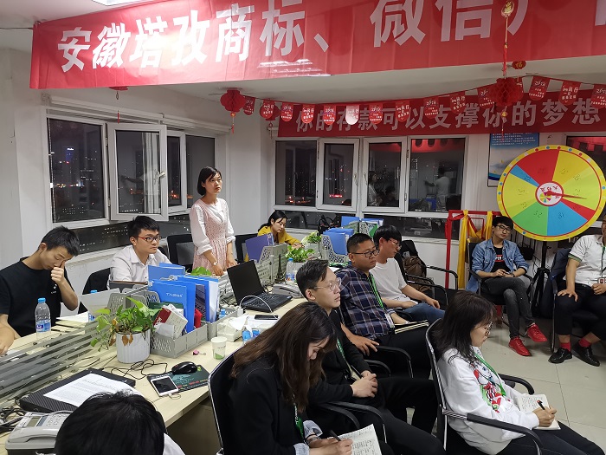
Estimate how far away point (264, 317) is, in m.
2.763
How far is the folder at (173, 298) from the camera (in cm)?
227.7
